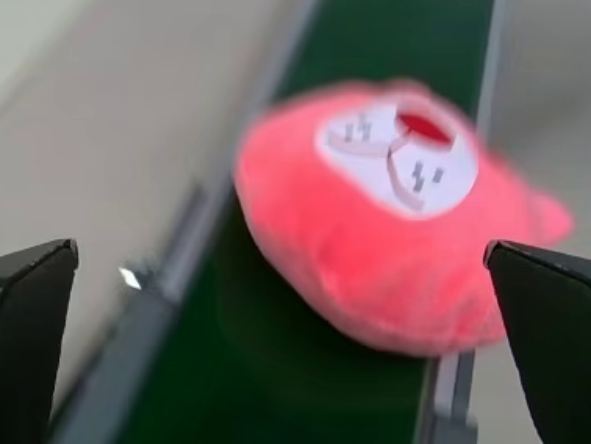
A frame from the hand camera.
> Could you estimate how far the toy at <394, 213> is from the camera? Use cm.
Maybe 16 cm.
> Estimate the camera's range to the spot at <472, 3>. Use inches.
Close to 12 in.
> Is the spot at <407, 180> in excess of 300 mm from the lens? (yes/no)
No
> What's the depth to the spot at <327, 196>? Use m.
It's about 0.17 m away.
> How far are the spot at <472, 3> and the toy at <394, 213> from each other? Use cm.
I get 19 cm.
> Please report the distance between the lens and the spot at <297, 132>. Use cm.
I'd estimate 18 cm.
